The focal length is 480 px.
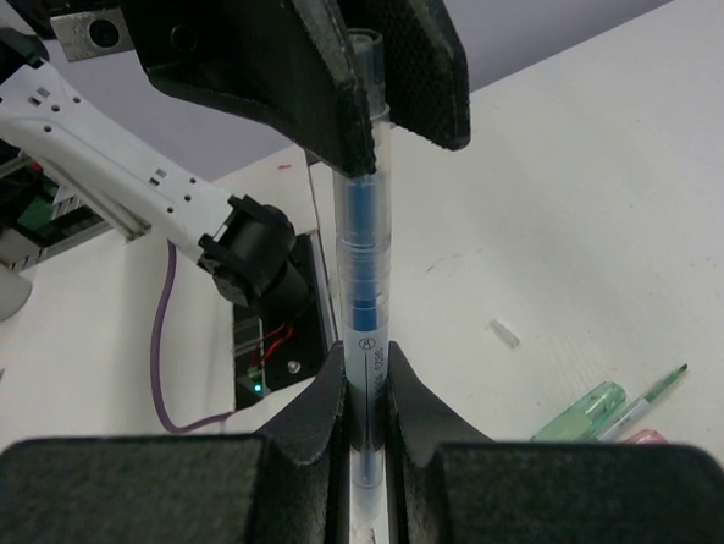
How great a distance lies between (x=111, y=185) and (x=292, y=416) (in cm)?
39.2

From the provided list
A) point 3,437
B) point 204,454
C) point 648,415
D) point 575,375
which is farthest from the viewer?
point 3,437

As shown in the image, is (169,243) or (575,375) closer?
(575,375)

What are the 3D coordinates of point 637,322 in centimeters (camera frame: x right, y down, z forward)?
(23.5, 4.3, 40.0)

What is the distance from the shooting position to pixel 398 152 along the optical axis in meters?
0.65

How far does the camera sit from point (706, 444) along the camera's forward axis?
332mm

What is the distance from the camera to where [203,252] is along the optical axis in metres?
0.43

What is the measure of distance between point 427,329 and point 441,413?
1.292 feet

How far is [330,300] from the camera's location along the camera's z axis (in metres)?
0.55

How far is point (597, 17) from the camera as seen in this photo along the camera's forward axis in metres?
0.66

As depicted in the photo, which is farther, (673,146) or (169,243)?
(169,243)

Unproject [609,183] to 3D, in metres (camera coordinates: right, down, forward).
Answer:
(0.258, -0.092, 0.492)

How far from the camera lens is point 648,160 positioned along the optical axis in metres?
0.49

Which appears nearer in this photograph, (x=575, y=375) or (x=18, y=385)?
(x=575, y=375)

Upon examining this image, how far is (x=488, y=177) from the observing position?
56.2cm

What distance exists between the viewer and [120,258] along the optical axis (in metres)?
0.75

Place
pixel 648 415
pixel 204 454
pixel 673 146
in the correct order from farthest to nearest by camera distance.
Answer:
pixel 673 146 → pixel 648 415 → pixel 204 454

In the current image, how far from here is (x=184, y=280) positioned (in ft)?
2.16

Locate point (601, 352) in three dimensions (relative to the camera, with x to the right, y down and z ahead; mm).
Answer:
(202, 68, 398)

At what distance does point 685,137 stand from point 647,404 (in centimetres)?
29.8

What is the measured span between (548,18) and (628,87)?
0.17 m

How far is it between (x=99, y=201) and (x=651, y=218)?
70.8 centimetres

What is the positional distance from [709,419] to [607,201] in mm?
229
